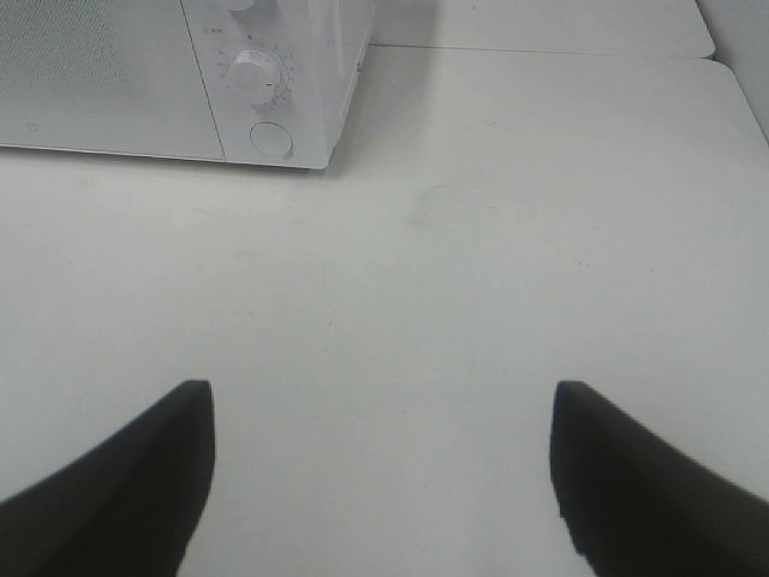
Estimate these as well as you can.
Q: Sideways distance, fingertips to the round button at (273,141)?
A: Left: 8.6 cm.
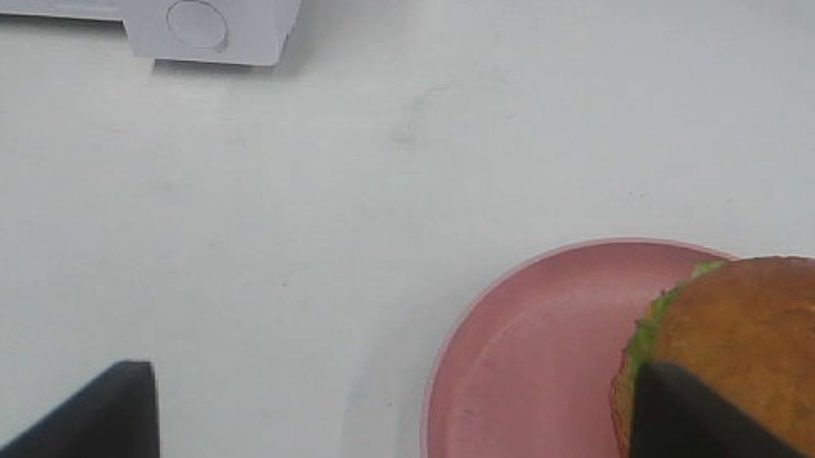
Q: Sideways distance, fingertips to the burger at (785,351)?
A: Right: 14.0 cm.
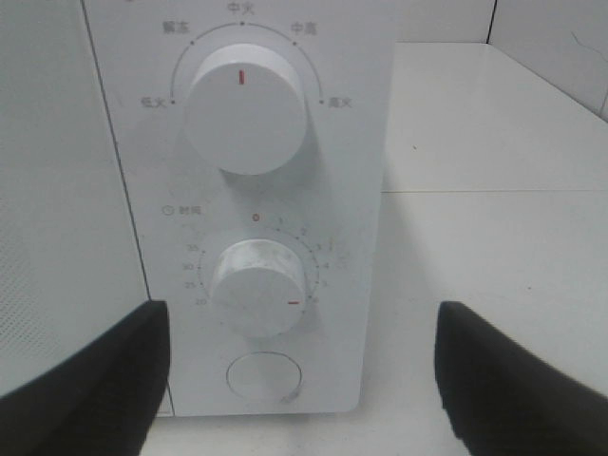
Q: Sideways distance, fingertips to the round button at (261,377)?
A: Left: 1.9 cm.
